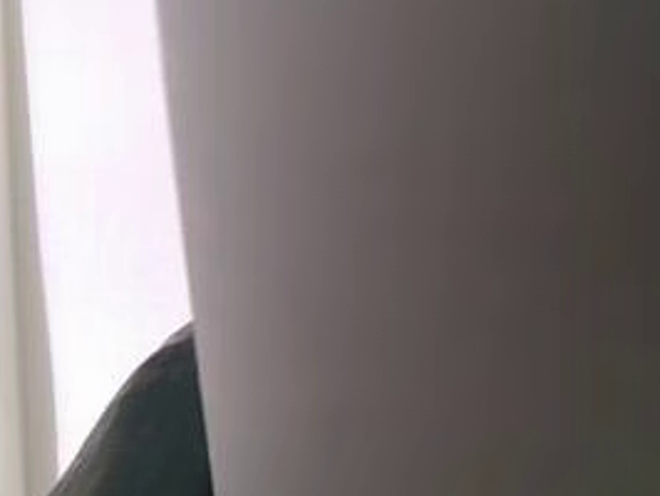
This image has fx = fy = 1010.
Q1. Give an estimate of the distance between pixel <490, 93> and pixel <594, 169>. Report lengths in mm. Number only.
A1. 6

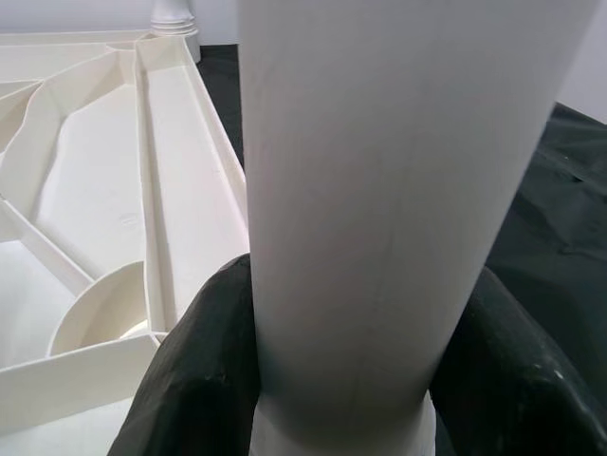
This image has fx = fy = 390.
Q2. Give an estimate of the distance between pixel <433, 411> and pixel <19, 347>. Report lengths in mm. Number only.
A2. 139

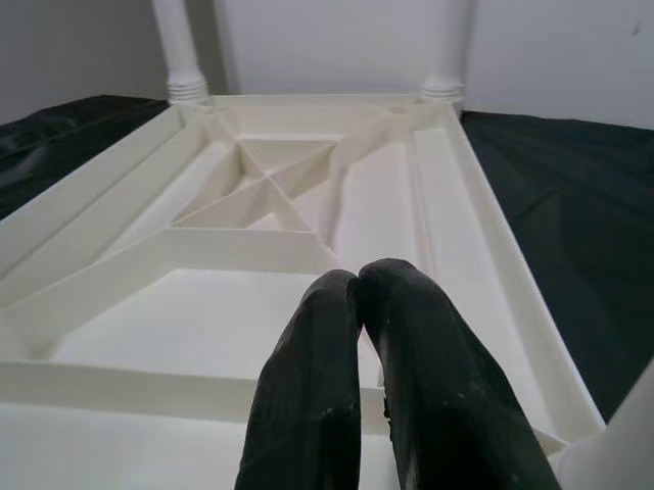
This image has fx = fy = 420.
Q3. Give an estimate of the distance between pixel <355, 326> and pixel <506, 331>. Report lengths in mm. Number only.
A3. 144

